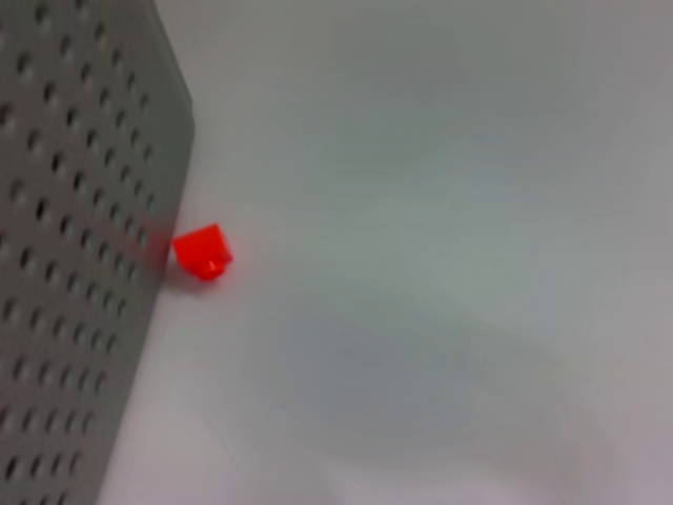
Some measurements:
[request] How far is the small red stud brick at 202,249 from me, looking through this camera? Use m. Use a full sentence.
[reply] From where the picture was taken, the small red stud brick at 202,249 is about 0.205 meters away.
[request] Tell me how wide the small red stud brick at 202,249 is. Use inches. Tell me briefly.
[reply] The small red stud brick at 202,249 measures 0.6 inches across.
